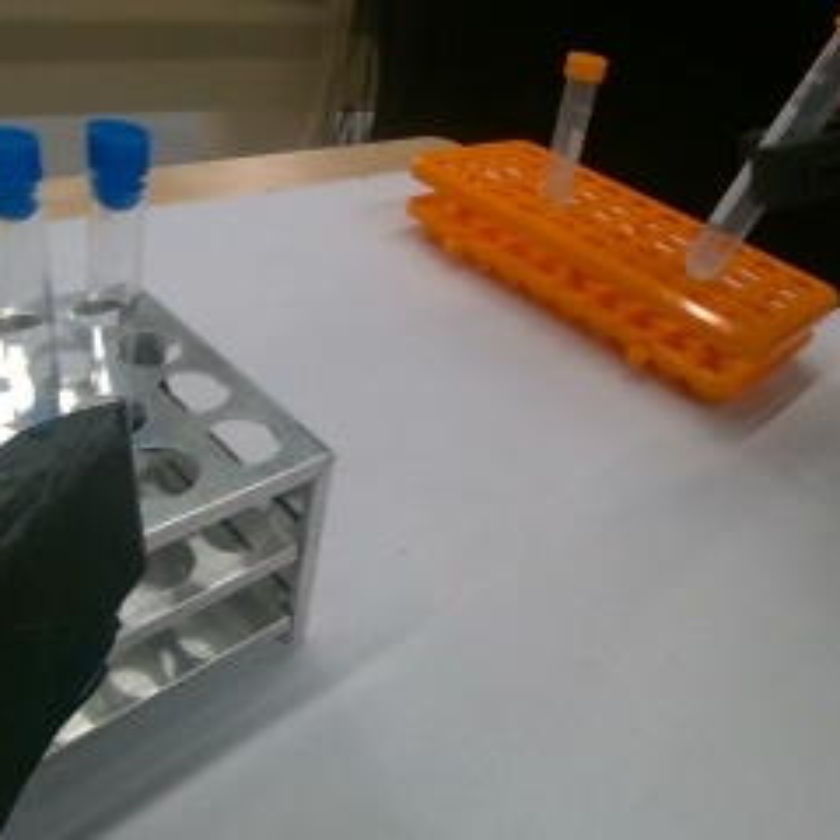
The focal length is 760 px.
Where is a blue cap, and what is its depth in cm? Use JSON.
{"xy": [5, 145], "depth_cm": 18.1}
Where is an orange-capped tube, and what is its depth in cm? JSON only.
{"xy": [582, 61], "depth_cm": 40.7}
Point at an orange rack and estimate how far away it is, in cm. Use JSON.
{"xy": [586, 253], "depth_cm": 41.2}
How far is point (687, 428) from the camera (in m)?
0.378
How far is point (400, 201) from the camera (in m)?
0.537
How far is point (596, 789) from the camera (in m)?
0.216
